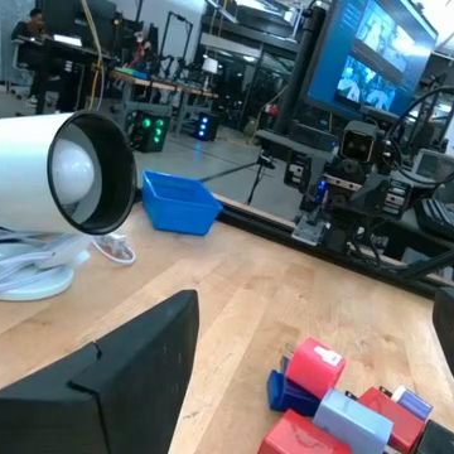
### Tell me the horizontal and vertical moves to align the end effector with the light blue plug block. Round it.
right: 4 cm, then down: 18 cm

### How far would the fingers have to move in a straight line to touch the red cube located at column 317, row 365? Round it.
24 cm

### Along the approach vector, what's the offset from the TCP to the light blue plug block? Round it.
14 cm

